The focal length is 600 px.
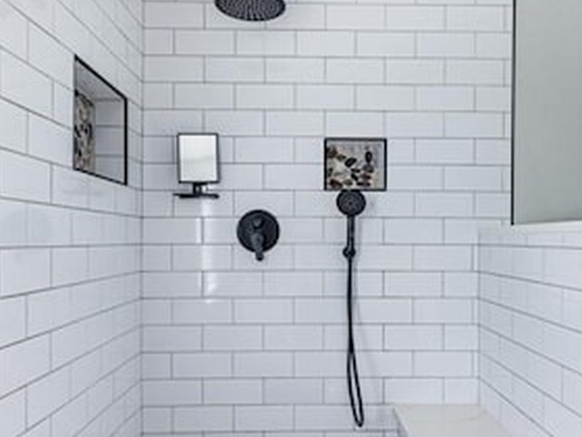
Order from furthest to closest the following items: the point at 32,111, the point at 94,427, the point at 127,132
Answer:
the point at 127,132
the point at 94,427
the point at 32,111

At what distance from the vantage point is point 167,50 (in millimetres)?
2390

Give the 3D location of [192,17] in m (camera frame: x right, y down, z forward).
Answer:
(-0.37, -0.77, 2.39)

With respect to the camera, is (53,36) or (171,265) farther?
(171,265)

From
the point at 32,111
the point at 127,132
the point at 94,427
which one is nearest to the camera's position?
the point at 32,111

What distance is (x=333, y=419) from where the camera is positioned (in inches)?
91.2

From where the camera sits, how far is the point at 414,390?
7.54 feet

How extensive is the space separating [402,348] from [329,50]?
1.19 m

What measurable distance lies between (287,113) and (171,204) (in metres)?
0.57

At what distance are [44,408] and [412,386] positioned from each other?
1366 mm

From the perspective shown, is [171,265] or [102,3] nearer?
[102,3]

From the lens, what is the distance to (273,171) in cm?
235

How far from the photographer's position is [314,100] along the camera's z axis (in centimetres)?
236

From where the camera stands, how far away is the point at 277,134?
2360mm

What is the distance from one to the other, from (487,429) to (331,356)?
636 mm

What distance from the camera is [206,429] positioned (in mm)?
2334

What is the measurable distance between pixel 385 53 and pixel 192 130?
807 millimetres

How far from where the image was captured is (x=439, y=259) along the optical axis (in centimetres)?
232

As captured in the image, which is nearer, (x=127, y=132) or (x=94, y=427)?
(x=94, y=427)

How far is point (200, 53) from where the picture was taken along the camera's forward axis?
2387 mm

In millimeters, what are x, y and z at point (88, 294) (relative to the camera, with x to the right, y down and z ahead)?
(-586, 225, 1792)

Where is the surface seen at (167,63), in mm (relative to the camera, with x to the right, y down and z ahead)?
(-468, -592, 2391)

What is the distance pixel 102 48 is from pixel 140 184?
571 mm
